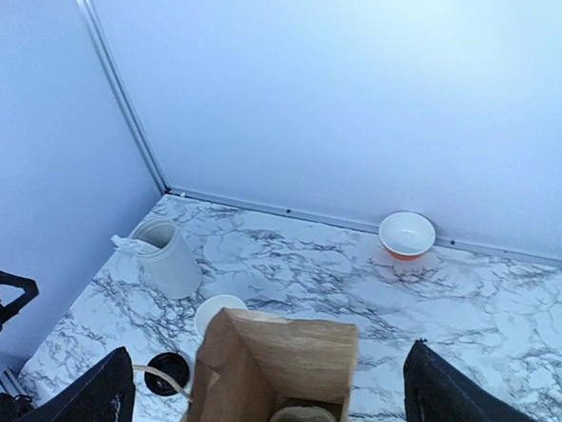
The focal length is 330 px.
Prompt: the depth at the surface at (81, 91)?
1) 430mm
2) 689mm
Response: 2

Prompt: the depth at the surface at (93, 253)?
1) 2459mm
2) 813mm
3) 1176mm
4) 1700mm
Response: 2

Prompt: the depth at the surface at (120, 41)?
1) 3207mm
2) 675mm
3) 6993mm
4) 1471mm
Response: 2

Prompt: the depth at the surface at (96, 91)?
1) 1056mm
2) 508mm
3) 732mm
Response: 3

Prompt: the depth at the surface at (465, 328)?
1) 247mm
2) 513mm
3) 1062mm
Response: 2

